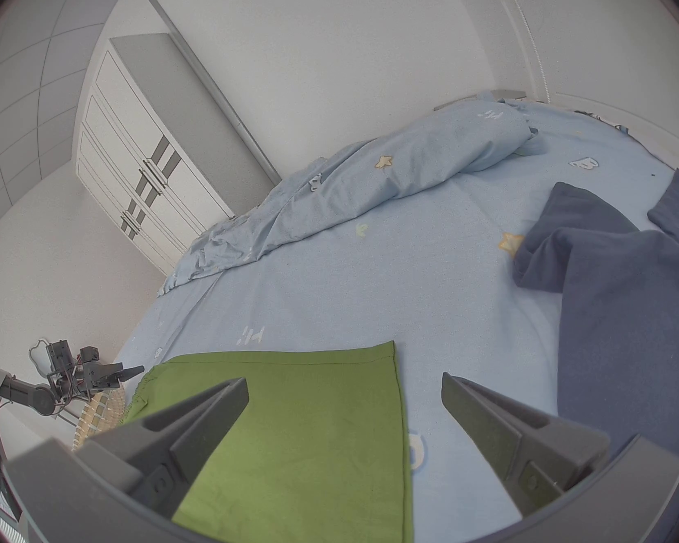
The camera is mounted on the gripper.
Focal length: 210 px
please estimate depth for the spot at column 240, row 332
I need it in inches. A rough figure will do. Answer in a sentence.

In camera coordinates, the spot at column 240, row 332 has a depth of 12 inches.

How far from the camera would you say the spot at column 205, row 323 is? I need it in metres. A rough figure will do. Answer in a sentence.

The depth of the spot at column 205, row 323 is 0.39 metres.

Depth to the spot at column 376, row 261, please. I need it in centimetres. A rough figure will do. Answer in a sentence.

The spot at column 376, row 261 sits 26 centimetres from the camera.

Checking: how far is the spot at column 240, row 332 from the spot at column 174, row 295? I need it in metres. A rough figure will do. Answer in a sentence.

Taking depth into account, the spot at column 240, row 332 and the spot at column 174, row 295 are 0.72 metres apart.

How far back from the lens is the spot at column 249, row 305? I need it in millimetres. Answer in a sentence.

The distance between the lens and the spot at column 249, row 305 is 342 millimetres.

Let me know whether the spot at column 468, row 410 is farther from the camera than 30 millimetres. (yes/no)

yes

